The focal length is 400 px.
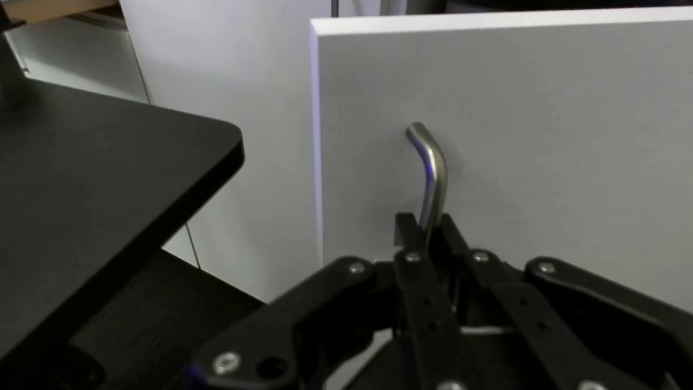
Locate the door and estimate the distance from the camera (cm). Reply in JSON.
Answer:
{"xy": [552, 141], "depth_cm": 15.4}

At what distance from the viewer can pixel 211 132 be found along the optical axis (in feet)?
0.70

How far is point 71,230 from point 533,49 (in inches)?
7.18

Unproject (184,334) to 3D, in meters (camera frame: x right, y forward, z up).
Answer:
(-0.428, 1.034, -0.358)

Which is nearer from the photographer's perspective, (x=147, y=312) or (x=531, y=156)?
(x=531, y=156)

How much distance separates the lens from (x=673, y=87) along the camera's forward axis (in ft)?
0.46

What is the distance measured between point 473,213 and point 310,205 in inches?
19.60

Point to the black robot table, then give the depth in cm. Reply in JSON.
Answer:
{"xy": [124, 157], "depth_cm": 19.4}

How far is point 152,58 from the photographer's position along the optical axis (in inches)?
25.22

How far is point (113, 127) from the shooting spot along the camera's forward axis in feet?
0.71

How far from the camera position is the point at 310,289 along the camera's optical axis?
109mm

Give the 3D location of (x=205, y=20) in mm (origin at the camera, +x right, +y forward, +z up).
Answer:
(-195, 539, 239)

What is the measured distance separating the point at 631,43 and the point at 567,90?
0.02 m

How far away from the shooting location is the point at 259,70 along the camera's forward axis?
54.1 cm

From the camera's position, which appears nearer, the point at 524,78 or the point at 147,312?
the point at 524,78

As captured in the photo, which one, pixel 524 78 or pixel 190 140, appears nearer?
pixel 524 78

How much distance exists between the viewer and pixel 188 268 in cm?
119.8

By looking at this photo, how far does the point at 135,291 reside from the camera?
44.78 inches

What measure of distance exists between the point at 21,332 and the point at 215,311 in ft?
3.41
